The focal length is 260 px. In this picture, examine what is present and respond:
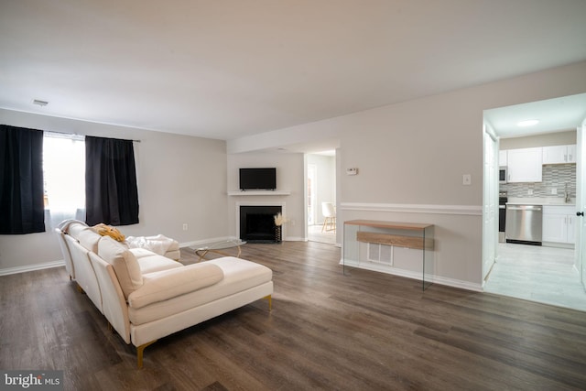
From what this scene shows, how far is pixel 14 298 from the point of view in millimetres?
3059

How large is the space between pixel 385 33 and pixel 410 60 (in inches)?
23.9

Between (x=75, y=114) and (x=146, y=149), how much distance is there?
128cm

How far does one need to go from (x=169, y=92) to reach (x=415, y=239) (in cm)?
368

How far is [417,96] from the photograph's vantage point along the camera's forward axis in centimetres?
351

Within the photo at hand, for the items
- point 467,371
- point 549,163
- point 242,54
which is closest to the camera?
point 467,371

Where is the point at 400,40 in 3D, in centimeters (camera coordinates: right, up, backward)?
(89, 128, -219)

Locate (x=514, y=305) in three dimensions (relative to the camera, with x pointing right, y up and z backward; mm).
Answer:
(2342, -1164, -2801)

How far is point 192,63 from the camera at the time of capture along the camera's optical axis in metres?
2.56

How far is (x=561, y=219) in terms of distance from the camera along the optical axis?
5277mm

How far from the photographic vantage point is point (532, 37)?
2.14 m

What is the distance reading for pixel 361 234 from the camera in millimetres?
4062

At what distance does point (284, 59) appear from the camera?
8.22 ft

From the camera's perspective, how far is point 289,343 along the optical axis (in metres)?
2.13

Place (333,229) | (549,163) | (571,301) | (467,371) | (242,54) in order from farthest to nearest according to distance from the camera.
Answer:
(333,229)
(549,163)
(571,301)
(242,54)
(467,371)

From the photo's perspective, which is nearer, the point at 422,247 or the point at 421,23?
the point at 421,23

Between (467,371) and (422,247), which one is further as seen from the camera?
(422,247)

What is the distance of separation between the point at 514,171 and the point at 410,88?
4.50 metres

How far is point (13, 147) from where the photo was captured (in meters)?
3.99

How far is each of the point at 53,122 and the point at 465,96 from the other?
615 cm

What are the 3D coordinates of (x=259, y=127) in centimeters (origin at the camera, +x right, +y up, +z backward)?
(-67, 136, -531)

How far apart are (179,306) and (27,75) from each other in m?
2.96

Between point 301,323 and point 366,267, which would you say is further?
point 366,267
